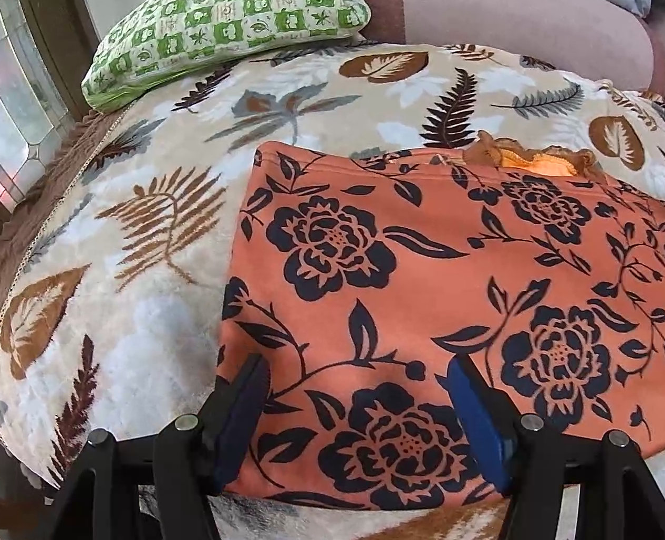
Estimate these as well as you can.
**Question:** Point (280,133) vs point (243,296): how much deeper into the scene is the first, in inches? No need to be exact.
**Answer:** 5 inches

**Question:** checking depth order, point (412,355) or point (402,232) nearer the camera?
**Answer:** point (412,355)

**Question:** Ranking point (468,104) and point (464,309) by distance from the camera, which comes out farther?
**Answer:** point (468,104)

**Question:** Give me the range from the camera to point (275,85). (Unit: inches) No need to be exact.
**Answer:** 15 inches

